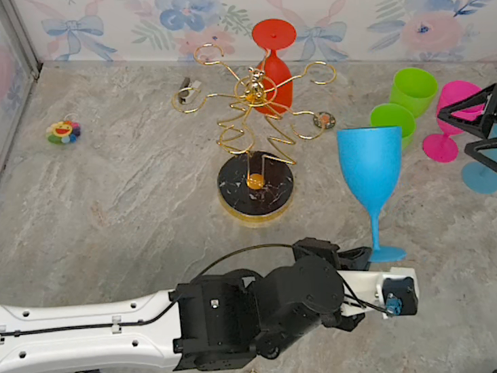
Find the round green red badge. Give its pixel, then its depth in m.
(326, 121), 1.122 m
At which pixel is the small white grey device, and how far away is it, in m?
(188, 85), 1.167 m
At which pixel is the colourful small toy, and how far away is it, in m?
(65, 132), 1.085 m
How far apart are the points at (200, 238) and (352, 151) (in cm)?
42.6
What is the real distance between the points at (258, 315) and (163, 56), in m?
0.859
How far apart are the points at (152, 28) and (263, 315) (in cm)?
85.7
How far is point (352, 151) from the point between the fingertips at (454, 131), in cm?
13.5
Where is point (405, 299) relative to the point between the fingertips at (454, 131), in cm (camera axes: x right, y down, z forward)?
-10.4, 16.8, -13.3
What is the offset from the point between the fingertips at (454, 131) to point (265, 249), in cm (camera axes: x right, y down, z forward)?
-24.7, 11.8, -12.6
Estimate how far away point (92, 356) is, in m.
0.441
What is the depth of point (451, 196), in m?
1.012
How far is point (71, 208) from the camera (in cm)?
98.9
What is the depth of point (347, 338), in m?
0.838
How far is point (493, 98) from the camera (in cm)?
56.5
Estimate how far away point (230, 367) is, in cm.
46.7
